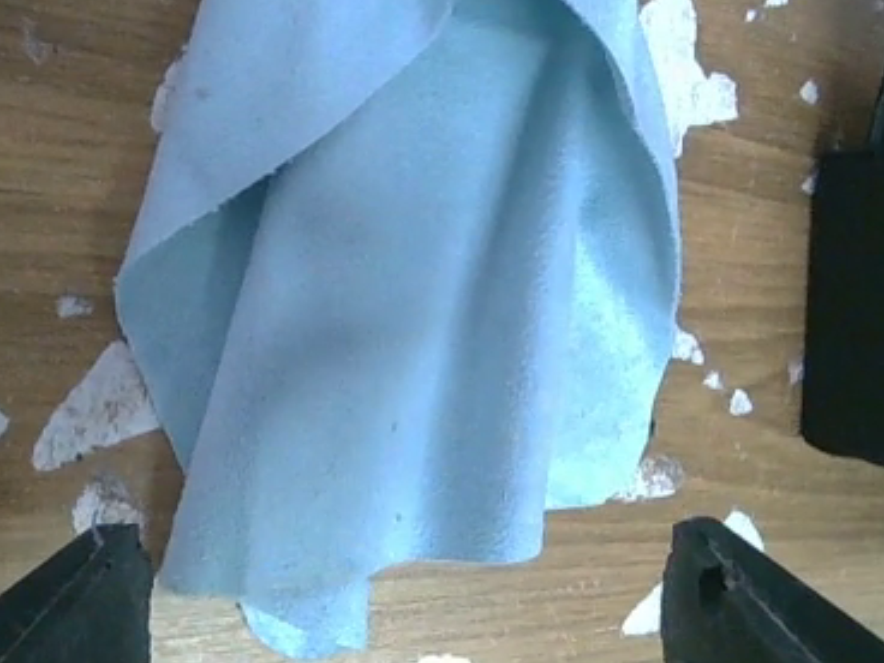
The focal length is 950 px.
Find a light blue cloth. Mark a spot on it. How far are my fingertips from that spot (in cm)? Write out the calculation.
Where the fingertips would meet: pixel (407, 583), depth ≈ 9.5 cm
Light blue cloth: pixel (395, 289), depth ≈ 12.1 cm
Ahead = object depth - fingertip depth = 12.1 - 9.5 = 2.6 cm
Right of the fingertips ≈ -0.1 cm
Down from the fingertips ≈ -2.9 cm
Total distance = sqrt(ahead^2 + right^2 + down^2) = sqrt(2.6^2 + (-0.1)^2 + (-2.9)^2) = 3.9 cm
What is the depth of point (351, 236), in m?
0.115
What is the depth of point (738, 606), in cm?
7.5
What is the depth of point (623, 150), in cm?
12.2
